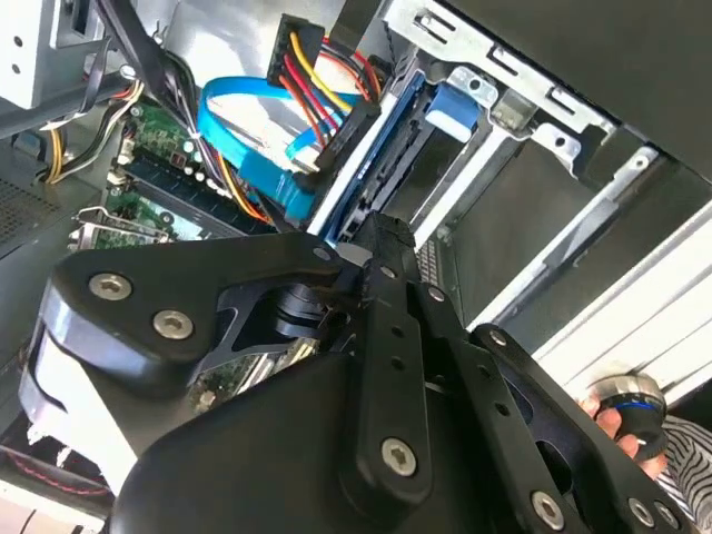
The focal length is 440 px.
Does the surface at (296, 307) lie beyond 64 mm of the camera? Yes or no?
Yes.
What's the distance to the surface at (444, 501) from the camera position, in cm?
7.1 cm.
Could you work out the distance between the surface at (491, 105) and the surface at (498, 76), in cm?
1.5 cm.
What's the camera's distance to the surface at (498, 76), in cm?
13.3 cm.
